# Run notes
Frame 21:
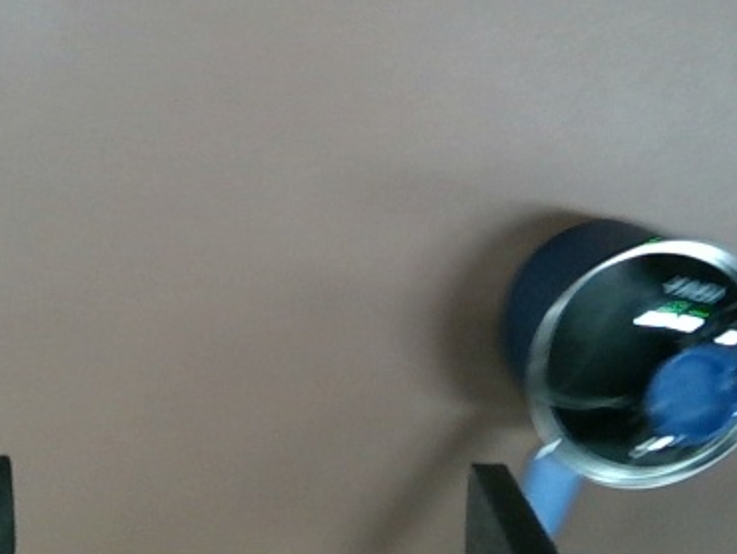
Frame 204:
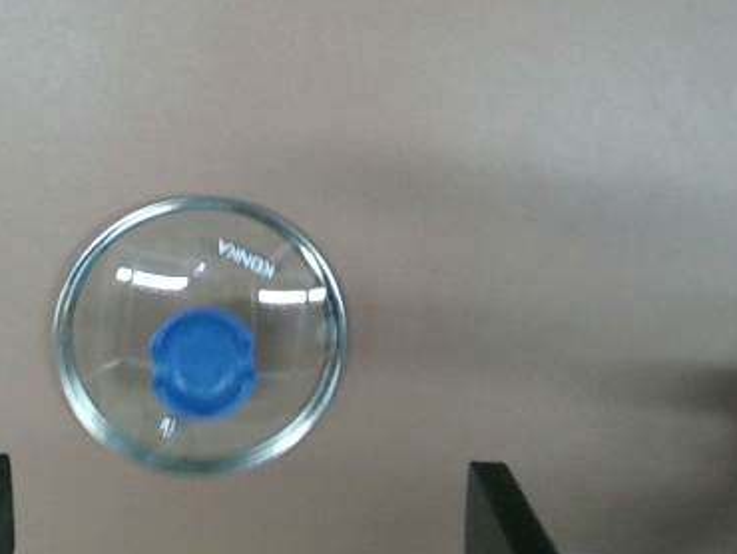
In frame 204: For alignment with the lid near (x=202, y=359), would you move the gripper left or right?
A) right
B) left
B)
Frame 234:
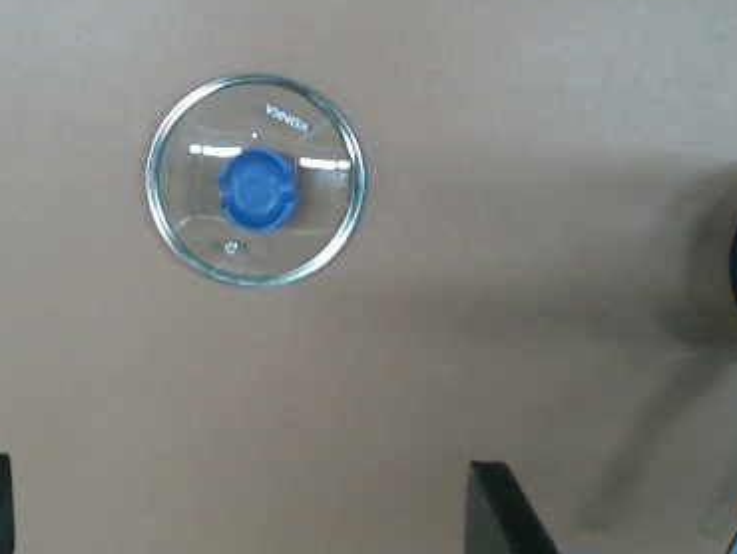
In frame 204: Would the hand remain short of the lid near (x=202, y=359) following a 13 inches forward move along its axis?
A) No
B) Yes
A)
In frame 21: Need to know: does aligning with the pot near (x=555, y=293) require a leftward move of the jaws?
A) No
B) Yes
A)
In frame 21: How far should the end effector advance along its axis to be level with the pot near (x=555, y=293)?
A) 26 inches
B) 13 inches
B)
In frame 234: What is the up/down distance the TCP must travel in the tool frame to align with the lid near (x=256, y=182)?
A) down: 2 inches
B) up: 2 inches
B)
